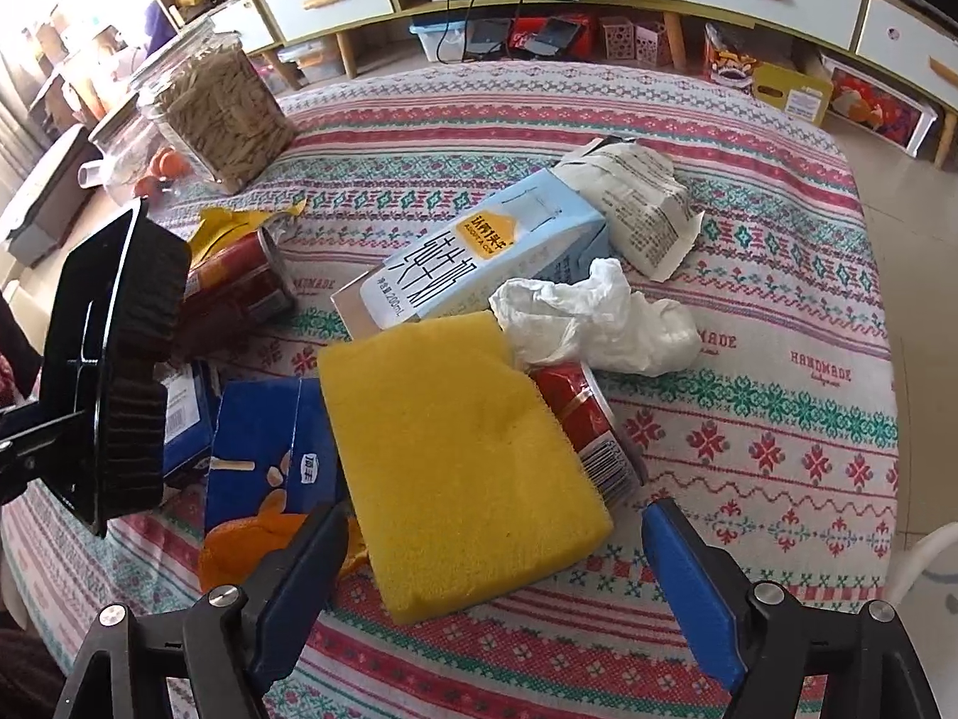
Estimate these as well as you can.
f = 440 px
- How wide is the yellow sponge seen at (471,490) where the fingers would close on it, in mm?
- 60 mm.
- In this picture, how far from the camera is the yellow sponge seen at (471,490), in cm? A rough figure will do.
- 11 cm.
